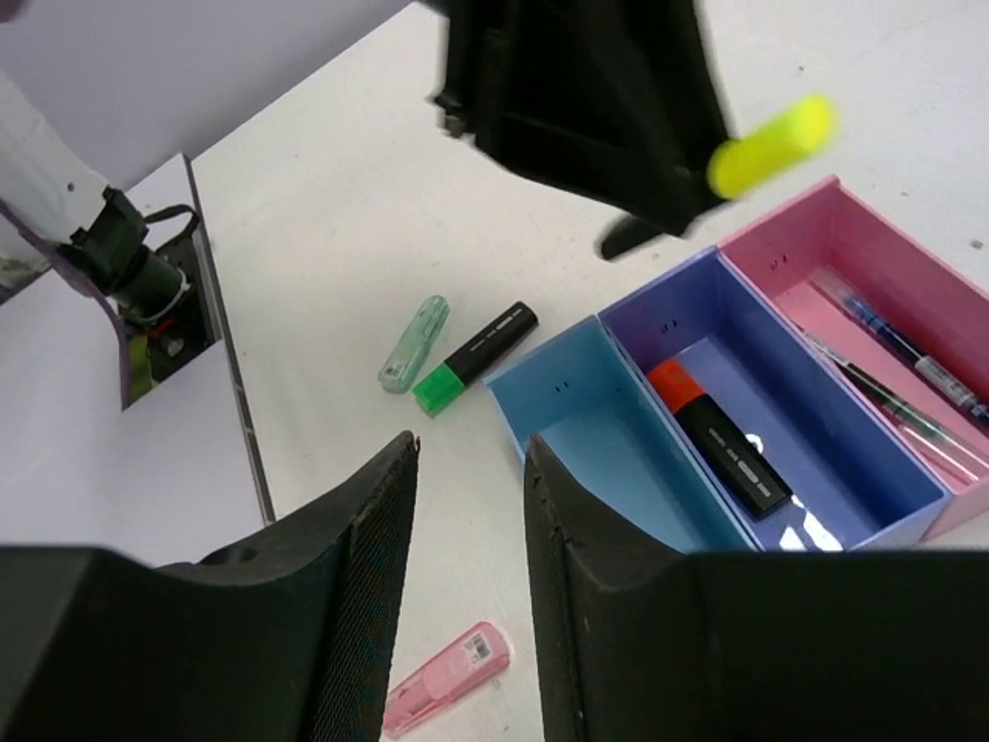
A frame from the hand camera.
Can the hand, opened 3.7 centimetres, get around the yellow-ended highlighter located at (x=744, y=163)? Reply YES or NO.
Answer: YES
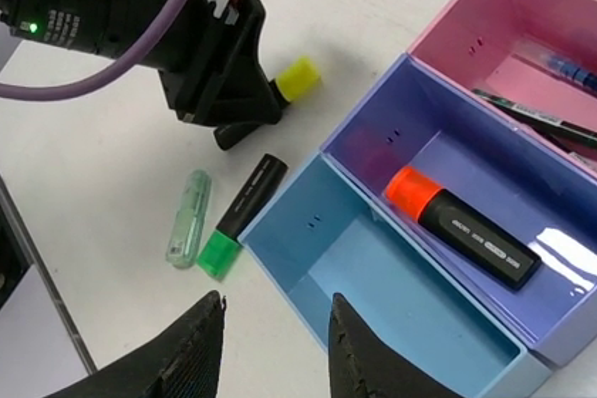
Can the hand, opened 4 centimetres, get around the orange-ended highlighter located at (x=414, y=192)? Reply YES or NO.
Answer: YES
